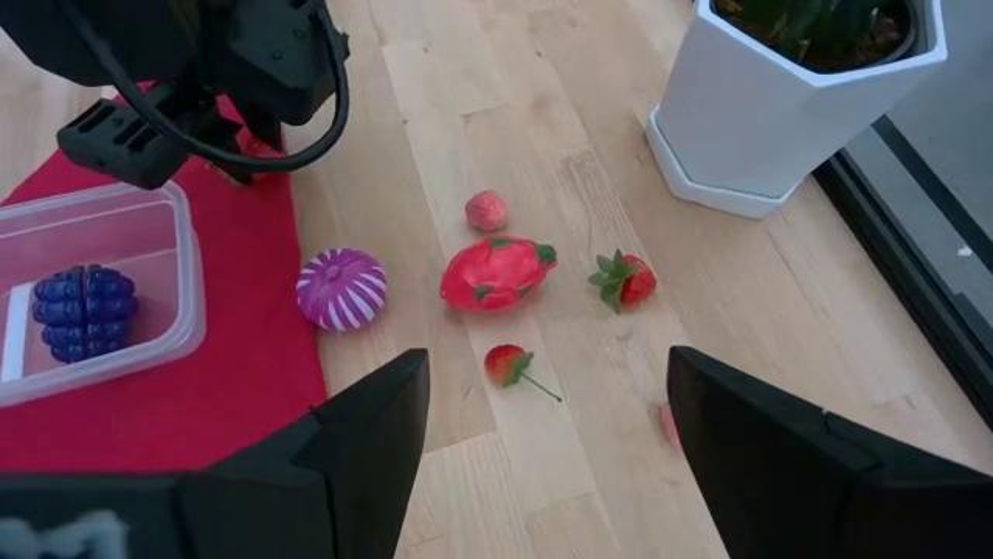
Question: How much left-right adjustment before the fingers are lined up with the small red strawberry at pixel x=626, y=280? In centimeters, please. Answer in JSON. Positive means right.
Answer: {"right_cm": 7.2}

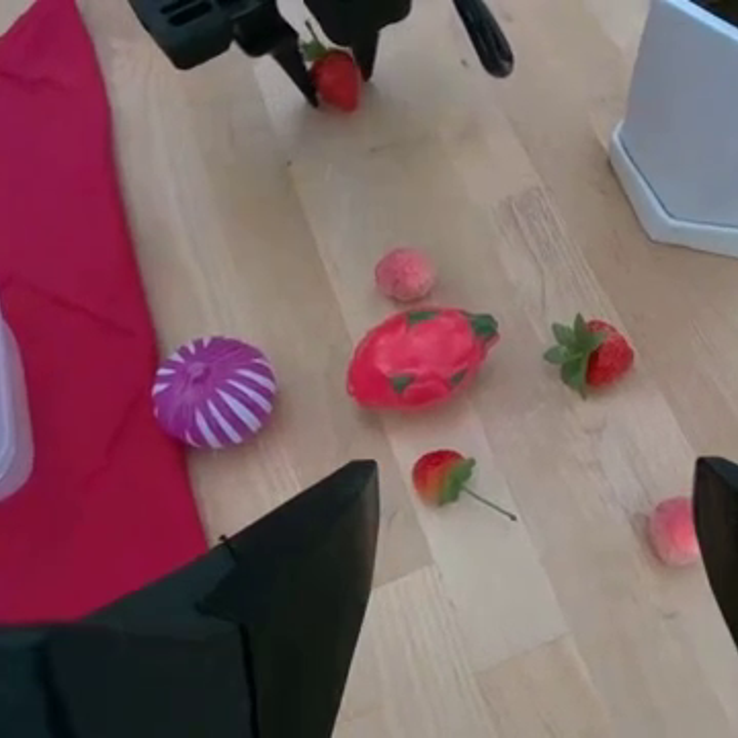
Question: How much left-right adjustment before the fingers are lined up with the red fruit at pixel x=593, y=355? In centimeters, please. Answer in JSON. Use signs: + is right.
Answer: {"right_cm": 5.0}

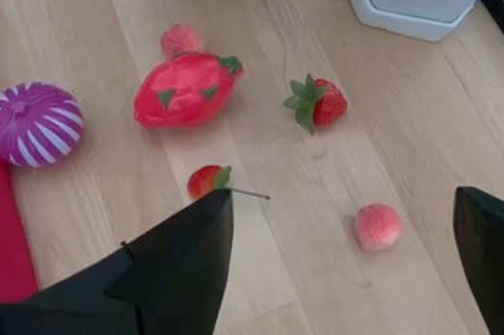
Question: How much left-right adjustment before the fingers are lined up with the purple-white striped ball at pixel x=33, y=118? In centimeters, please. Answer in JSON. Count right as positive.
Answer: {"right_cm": -16.8}

